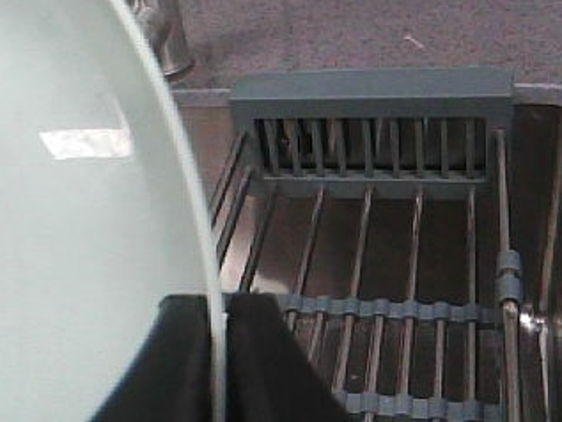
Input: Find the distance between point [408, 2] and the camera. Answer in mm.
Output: 713
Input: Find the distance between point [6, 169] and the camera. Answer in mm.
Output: 153
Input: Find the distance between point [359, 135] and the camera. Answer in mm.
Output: 633
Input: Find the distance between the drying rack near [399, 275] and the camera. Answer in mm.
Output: 584
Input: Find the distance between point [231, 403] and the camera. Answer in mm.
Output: 100
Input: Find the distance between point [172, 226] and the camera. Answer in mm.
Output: 137
